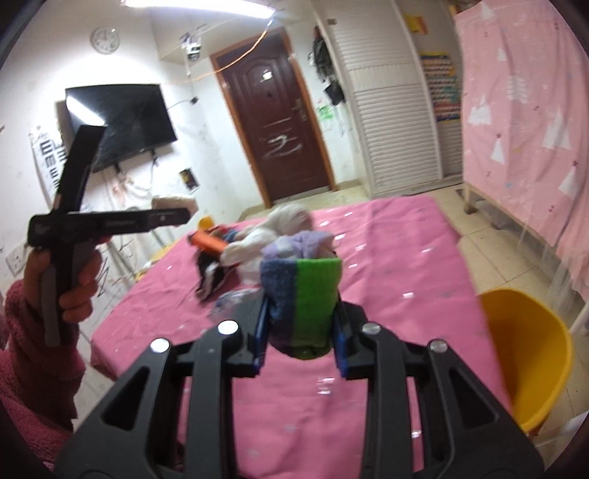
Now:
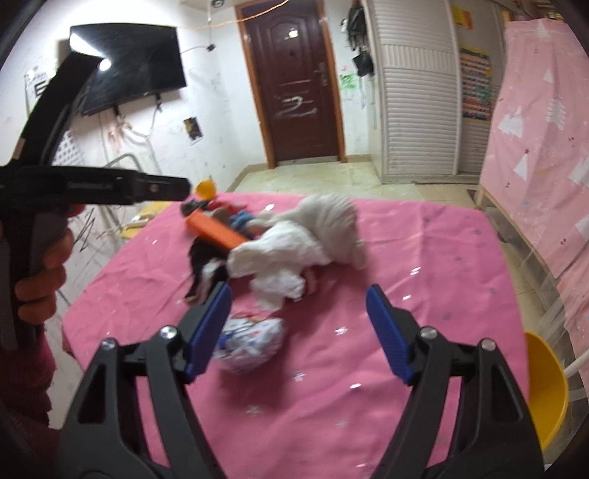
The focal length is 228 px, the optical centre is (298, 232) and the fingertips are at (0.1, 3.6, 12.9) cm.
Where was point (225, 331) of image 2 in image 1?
[219, 299]
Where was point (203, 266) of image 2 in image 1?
[206, 268]
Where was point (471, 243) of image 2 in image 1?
[414, 219]
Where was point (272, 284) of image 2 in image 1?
[251, 266]
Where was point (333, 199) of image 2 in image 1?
[291, 206]
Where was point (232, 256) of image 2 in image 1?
[224, 252]
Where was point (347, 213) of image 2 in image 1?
[299, 214]
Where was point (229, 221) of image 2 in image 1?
[223, 237]
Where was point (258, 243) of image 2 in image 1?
[240, 242]
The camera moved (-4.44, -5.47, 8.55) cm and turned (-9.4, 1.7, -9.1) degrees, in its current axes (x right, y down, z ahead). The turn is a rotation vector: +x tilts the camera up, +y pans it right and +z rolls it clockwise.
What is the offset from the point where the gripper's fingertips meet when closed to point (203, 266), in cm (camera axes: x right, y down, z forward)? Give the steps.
Same point in image 1: (206, 268)
Lens distortion: small
Corrected for the turn = (206, 268) rotated by (9.4, -1.7, 9.1) degrees = (197, 215)
Parallax in y = 215 − 266 = -51 px
Pixels from centre = 215 − 232 = -17 px
Depth = (focal length × move down − pixels from centre × move ahead) ÷ parallax = (228 × (-5.47) − (-17) × 8.55) ÷ (-51) = (-1247.16 − (-145.35)) ÷ (-51) = -1101.81 ÷ (-51) = 21.6 cm
Right of the camera ≈ -9.7 cm
Down from the camera ≈ 3.5 cm
From the fingertips = (right, down, depth) − fingertips = (-9.7, 3.5, 21.6) − (0.1, 3.6, 12.9) = (-9.8, -0.1, 8.7) cm
Would the fingertips close on that exact spot? no
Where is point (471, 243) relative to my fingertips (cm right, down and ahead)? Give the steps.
Same point in image 1: (414, 219)
Lens distortion: too large to triangulate
Depth ≈ 21.6 cm
Right of the camera ≈ 20.9 cm
Down from the camera ≈ 1.3 cm
From the fingertips = (right, down, depth) − fingertips = (20.9, 1.3, 21.6) − (0.1, 3.6, 12.9) = (20.8, -2.3, 8.7) cm
Would the fingertips close on that exact spot? no
